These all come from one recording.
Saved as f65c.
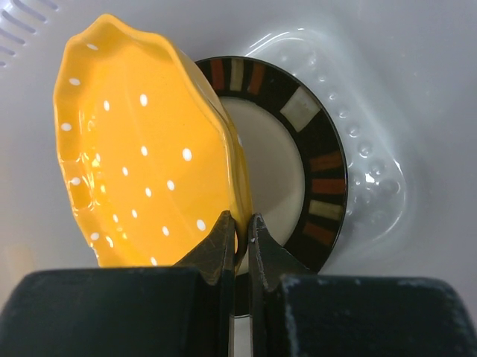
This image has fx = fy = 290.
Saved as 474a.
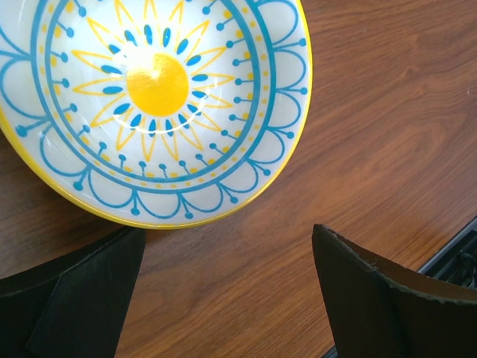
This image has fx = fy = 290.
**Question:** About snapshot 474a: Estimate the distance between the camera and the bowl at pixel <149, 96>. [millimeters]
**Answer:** approximately 145 mm

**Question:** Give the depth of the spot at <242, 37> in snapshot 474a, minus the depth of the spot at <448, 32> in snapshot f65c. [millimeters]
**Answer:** -63 mm

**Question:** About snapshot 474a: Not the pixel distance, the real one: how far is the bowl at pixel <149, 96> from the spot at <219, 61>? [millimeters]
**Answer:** approximately 40 mm

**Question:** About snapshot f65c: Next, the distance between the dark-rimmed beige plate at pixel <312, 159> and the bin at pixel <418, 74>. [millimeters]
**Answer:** approximately 97 mm

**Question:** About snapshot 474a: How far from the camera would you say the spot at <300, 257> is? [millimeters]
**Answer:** approximately 246 mm

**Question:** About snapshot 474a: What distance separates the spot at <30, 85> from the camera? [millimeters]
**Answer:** approximately 95 mm

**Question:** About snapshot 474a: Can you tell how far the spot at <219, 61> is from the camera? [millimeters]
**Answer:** approximately 151 mm

